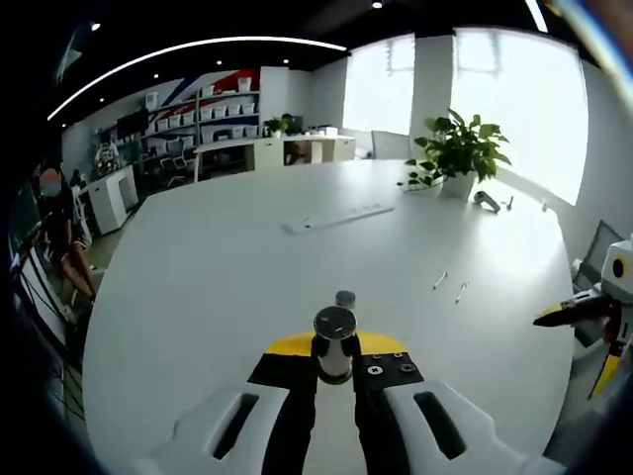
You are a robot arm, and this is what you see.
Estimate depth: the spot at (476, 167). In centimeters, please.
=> 58.2 cm
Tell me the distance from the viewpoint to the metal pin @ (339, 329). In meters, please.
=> 0.094 m
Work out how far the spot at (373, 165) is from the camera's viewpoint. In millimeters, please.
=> 1049 mm
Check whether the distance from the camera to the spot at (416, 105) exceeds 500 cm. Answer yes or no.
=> No
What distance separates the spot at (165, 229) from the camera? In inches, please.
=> 15.8 in
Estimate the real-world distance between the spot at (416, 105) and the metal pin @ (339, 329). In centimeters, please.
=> 315.4 cm
